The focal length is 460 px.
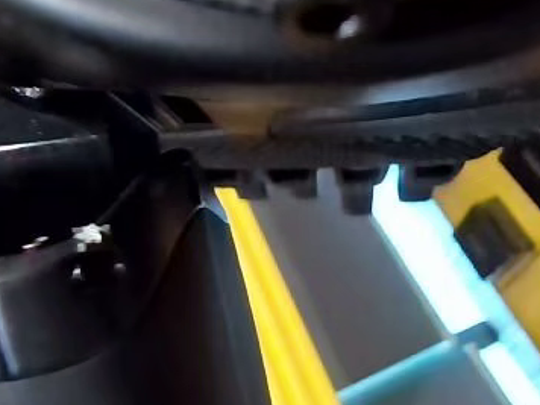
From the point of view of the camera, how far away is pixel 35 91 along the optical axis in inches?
2.46

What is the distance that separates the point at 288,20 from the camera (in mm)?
50

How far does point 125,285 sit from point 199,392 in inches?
0.77

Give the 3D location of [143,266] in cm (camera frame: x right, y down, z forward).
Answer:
(-1.5, 0.8, 5.4)

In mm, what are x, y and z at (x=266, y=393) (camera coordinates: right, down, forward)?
(-1, 35, 81)

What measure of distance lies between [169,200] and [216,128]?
0.014m

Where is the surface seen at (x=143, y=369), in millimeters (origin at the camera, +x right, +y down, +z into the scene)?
(-15, 20, 53)

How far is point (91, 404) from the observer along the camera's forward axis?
1.96 inches

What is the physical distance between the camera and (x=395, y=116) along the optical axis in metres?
0.063

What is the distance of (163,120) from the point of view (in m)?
0.066

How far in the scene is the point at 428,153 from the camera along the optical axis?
7.2 centimetres

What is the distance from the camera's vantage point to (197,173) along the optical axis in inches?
2.82

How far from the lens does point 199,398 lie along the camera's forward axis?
0.198 ft

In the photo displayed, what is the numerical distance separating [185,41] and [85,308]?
0.031m

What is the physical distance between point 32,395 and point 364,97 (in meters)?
0.052

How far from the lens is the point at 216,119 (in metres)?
0.066
